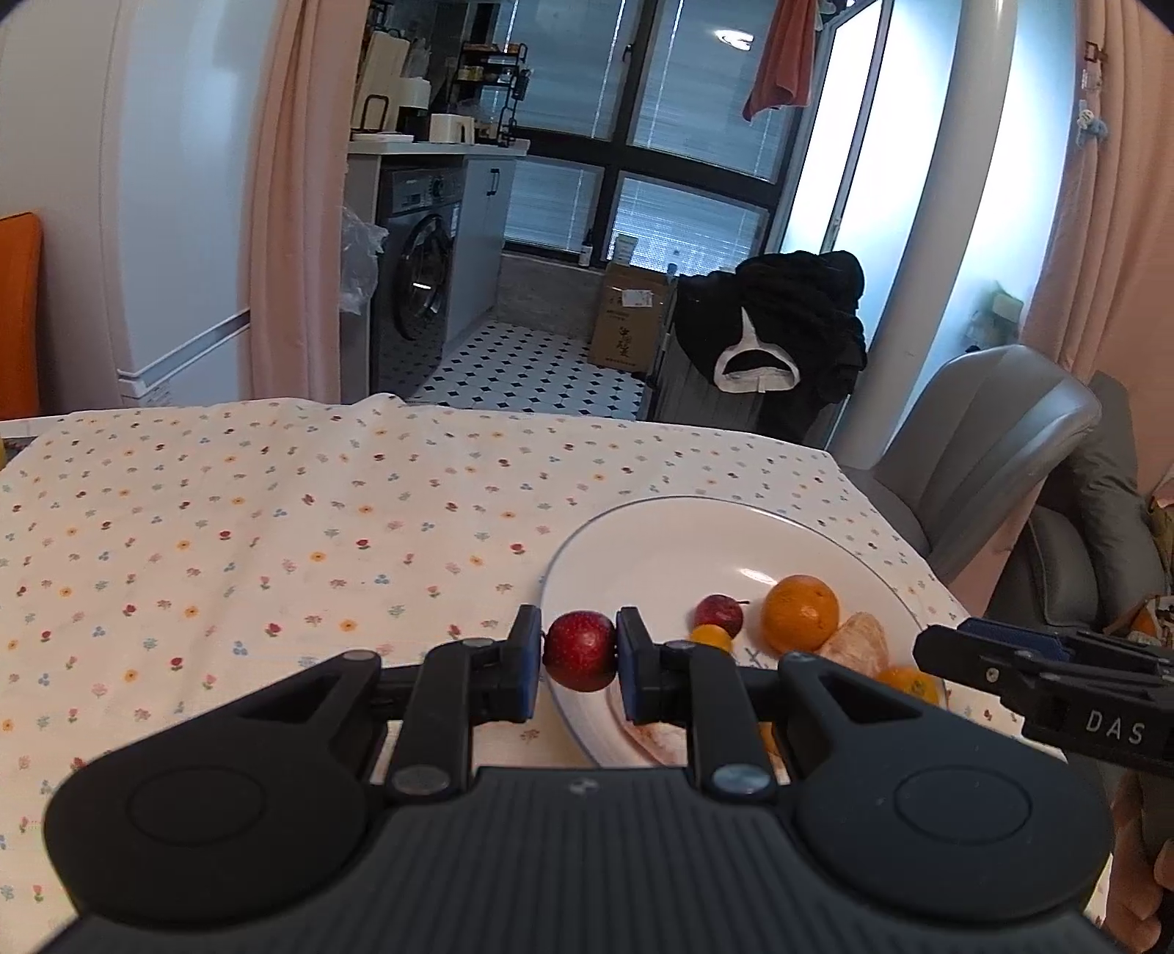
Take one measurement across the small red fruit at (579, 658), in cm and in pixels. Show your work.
True size ≈ 2.0 cm
Edges: (579, 610), (579, 692)
Apparent size = 692 − 610 = 82 px
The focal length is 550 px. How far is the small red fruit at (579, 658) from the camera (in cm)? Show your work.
Distance = focal length × true size ÷ apparent size = 550 × 2.0 ÷ 82 = 13.4 cm
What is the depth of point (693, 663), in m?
0.096
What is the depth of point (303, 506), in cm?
28.0
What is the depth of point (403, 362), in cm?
174.8
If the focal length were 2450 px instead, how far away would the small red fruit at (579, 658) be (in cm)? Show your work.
Distance = focal length × true size ÷ apparent size = 2450 × 2.0 ÷ 82 = 59.8 cm
